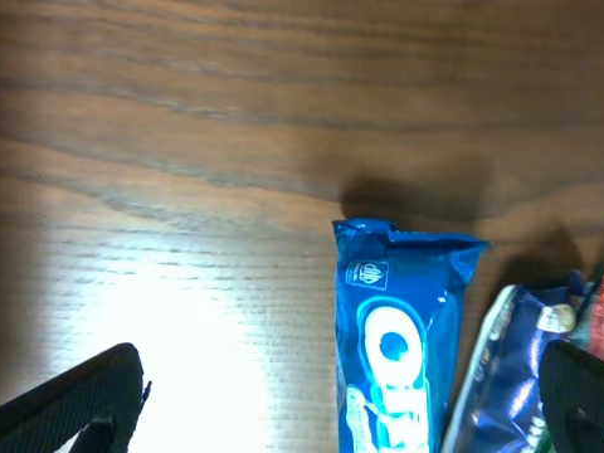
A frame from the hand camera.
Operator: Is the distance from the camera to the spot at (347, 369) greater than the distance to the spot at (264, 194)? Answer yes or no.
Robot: no
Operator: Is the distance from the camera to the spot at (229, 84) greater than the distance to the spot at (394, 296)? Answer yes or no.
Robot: yes
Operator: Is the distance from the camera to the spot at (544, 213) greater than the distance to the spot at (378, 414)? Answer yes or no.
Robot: yes
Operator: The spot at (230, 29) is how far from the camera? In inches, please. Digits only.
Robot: 6.2
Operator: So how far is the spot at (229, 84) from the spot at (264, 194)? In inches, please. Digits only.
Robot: 1.8
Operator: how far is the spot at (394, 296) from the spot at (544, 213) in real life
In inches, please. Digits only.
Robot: 3.5
